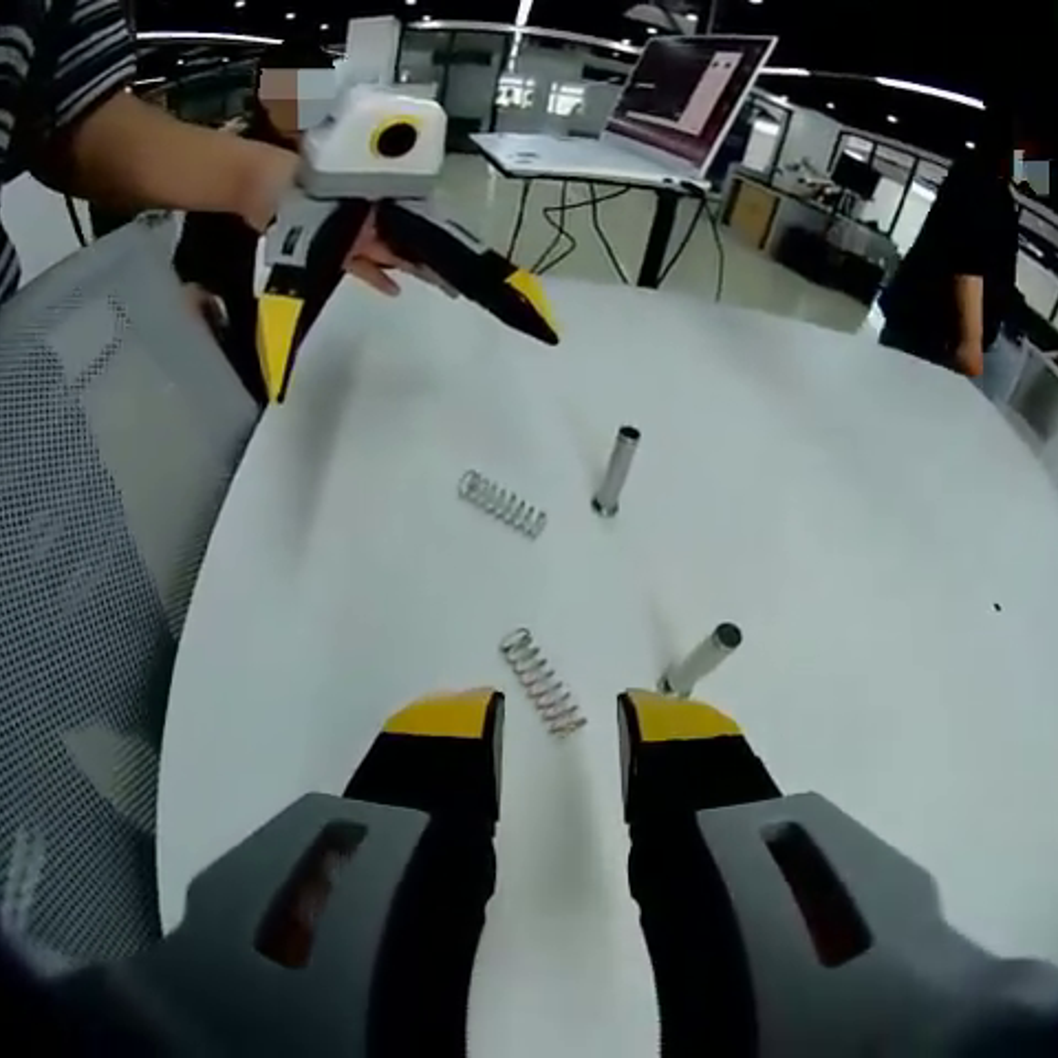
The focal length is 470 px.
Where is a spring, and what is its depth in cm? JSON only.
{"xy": [477, 490], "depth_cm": 27.4}
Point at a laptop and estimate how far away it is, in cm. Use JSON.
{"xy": [660, 126], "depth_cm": 52.2}
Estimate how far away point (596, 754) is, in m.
0.177
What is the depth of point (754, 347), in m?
0.528
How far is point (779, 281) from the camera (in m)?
3.421
